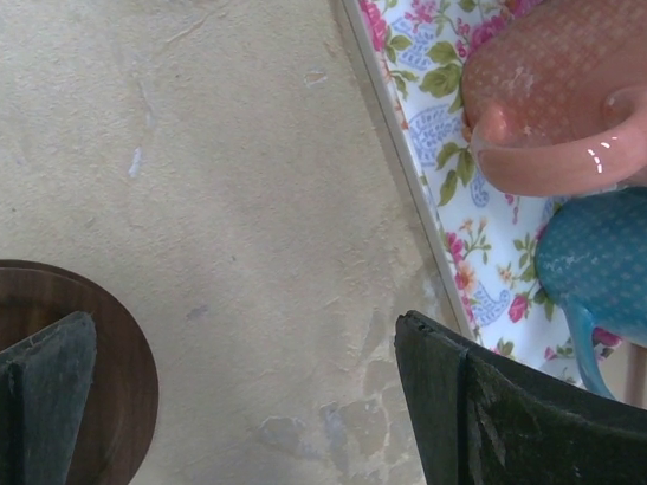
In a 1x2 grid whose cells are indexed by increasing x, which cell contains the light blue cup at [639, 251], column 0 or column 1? Column 1
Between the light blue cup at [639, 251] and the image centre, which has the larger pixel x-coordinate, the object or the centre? The object
